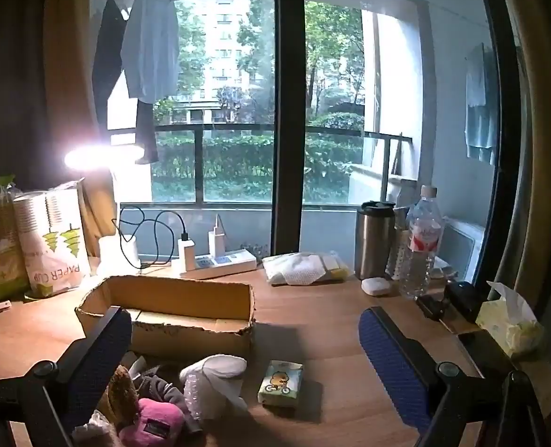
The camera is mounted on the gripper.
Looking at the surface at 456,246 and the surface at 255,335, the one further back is the surface at 456,246.
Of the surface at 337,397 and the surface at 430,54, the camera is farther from the surface at 430,54.
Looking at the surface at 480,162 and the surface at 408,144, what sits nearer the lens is the surface at 480,162.
